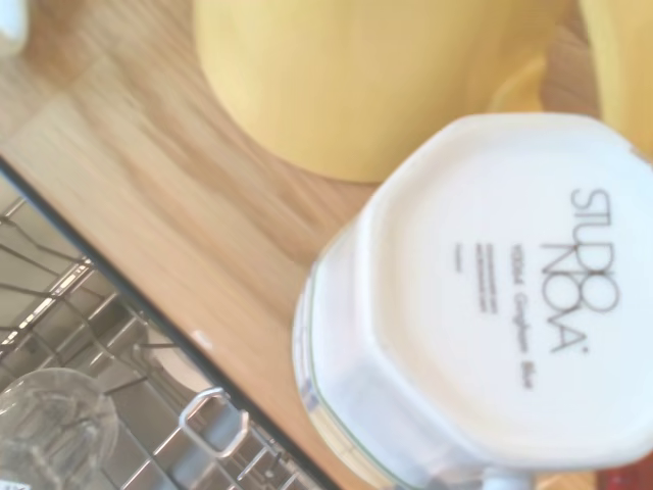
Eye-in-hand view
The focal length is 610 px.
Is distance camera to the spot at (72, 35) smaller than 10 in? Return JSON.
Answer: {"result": true}
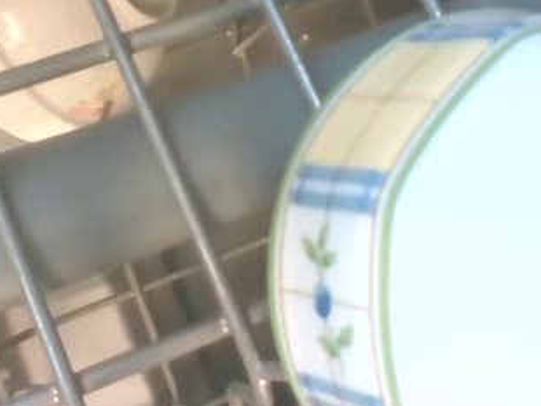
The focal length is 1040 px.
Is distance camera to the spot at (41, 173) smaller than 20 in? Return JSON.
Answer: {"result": true}
